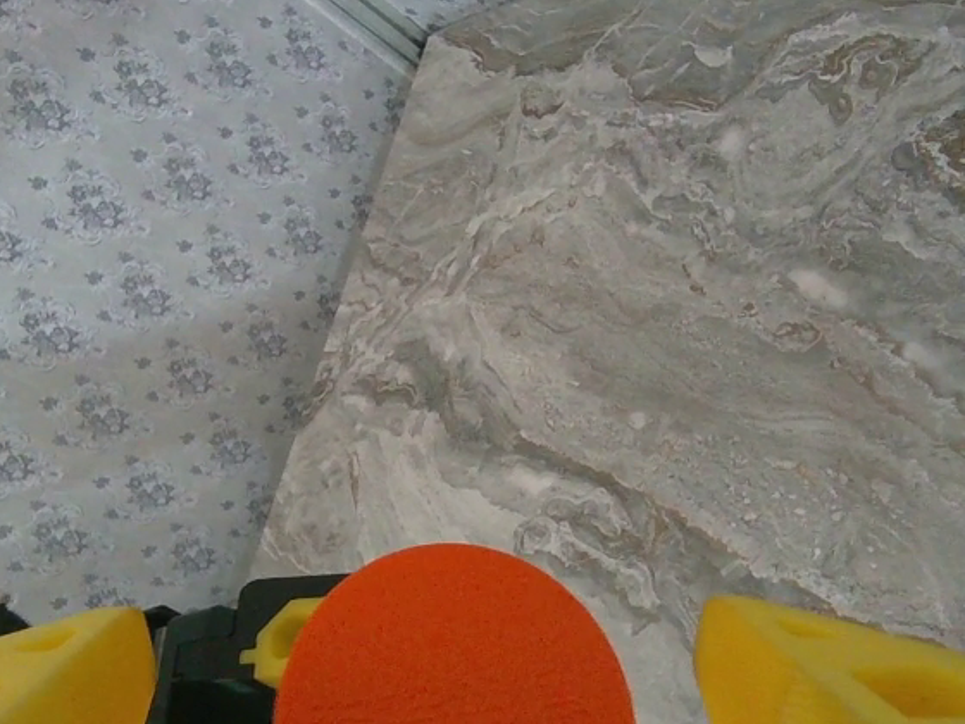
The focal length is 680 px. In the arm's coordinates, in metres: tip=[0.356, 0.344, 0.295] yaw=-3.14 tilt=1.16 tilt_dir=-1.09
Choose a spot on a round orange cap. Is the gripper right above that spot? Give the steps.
Round orange cap: pixel (454, 673)
Going straight down, the gripper lands at: (449, 638)
Offset right in the picture ≈ -0.001 m
Offset up in the picture ≈ -0.005 m
Picture right, in the arm's axes = (cos(yaw), sin(yaw)) = (cos(-3.14), sin(-3.14)) = (-1.000, -0.002)
Picture up, in the arm's axes = (-sin(yaw), cos(yaw)) = (0.002, -1.000)
Move = offset right × picture right + offset up × picture up = -0.001 × (-1.000, -0.002) + (-0.005) × (0.002, -1.000) = (0.001, 0.005) m
New position = tip + move = (0.356, 0.344) + (0.001, 0.005) = (0.357, 0.349) m
Length of the move = √(0.001² + 0.005²) = 0.005 m
Lined up (within 0.02 m)? 0.005 < 0.02, so yes
